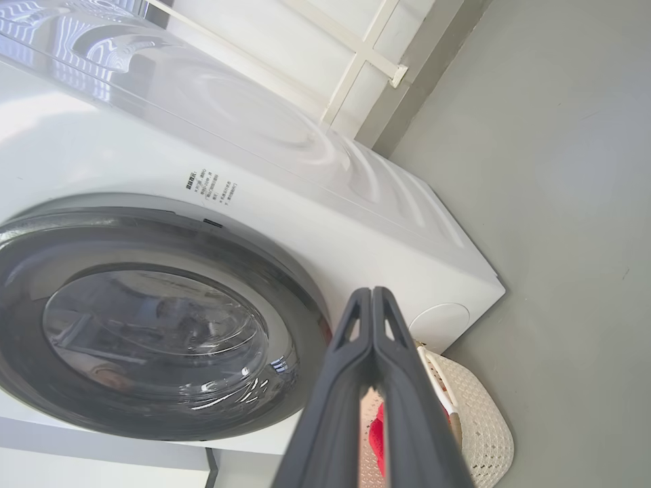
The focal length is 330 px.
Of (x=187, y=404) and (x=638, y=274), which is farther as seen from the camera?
(x=187, y=404)

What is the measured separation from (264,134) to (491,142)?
463 mm

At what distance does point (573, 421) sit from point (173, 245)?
0.476m

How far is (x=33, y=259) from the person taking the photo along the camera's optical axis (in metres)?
0.348

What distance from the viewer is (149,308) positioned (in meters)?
0.483

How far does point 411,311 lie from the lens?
479 mm

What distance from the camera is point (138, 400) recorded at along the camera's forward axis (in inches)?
21.91

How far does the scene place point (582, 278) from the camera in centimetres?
38.7

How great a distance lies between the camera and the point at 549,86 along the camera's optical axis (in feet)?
1.802

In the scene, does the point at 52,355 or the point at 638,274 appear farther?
the point at 52,355

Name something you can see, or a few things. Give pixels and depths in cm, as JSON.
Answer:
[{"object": "door", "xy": [131, 318], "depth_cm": 49.1}, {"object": "basket", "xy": [483, 421], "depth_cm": 39.6}]

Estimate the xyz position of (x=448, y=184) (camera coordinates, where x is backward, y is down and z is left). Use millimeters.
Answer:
(-719, -133, -278)

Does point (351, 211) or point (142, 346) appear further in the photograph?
point (142, 346)

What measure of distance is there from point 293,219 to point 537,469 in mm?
411

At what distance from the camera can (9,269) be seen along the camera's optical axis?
350 millimetres

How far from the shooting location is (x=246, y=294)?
1.328 ft

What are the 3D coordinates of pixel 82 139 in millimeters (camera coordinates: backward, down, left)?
(-316, -95, 218)

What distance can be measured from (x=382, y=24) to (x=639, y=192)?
0.813 m
